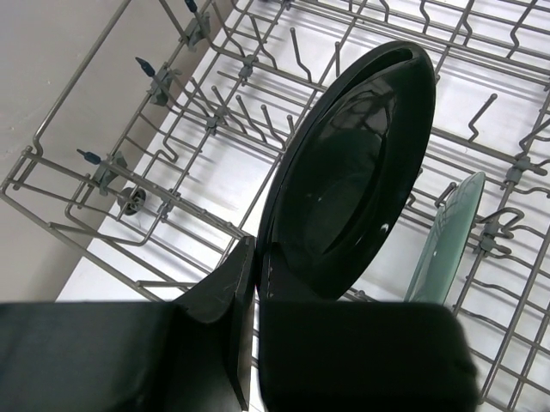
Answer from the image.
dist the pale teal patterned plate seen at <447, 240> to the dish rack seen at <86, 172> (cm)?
32.2 centimetres
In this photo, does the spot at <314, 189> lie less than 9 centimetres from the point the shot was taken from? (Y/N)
N
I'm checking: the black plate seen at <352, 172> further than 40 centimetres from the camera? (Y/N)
N
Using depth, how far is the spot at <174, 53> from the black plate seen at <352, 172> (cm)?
27.6 centimetres
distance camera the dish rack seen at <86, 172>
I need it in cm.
33.1 centimetres
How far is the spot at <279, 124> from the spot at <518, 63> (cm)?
25.9 centimetres
